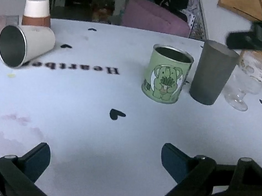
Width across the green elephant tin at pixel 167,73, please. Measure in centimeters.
Maybe 6.9 cm.
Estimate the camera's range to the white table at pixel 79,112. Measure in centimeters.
Around 28.8 cm.
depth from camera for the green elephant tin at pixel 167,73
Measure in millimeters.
Maybe 314 mm.
